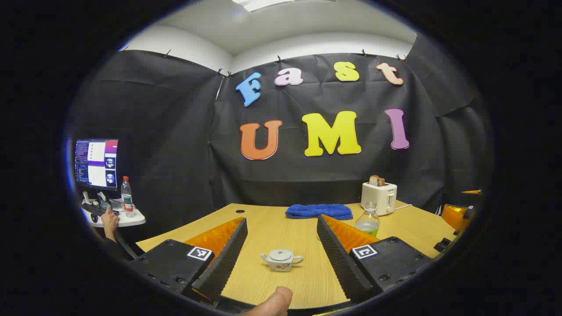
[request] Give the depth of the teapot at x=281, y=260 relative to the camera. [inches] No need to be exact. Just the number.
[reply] 9
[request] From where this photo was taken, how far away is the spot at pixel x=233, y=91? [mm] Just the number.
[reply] 1066
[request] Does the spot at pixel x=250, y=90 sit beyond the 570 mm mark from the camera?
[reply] yes
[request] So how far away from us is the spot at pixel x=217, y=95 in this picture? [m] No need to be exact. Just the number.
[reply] 1.09
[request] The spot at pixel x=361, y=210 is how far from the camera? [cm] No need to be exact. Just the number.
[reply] 61
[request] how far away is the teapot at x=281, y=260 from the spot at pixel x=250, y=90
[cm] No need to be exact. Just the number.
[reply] 124
